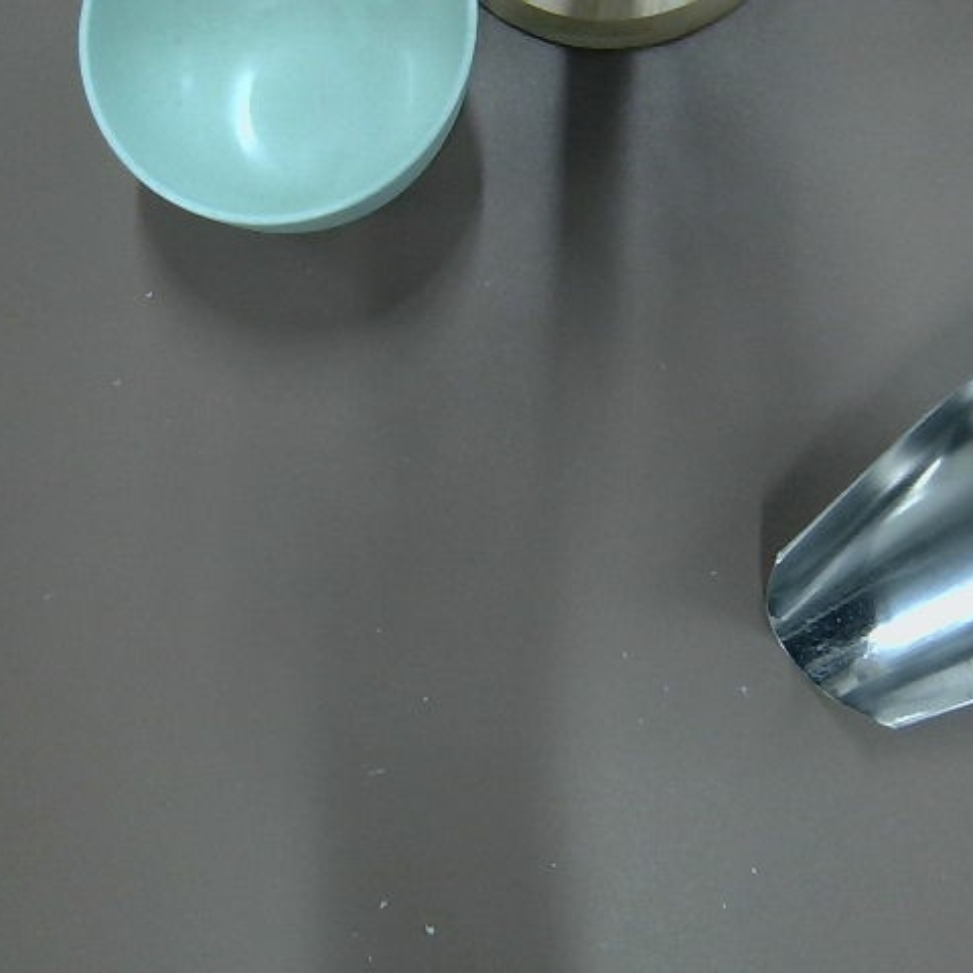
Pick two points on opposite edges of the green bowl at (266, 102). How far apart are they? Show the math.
Actual size ≈ 12.1 cm
Edges: (94, 116), (457, 116)
Size in the image = 457 - 94 = 363 px
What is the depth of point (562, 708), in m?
0.340
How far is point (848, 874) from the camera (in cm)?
32.7
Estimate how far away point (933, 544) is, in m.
0.306
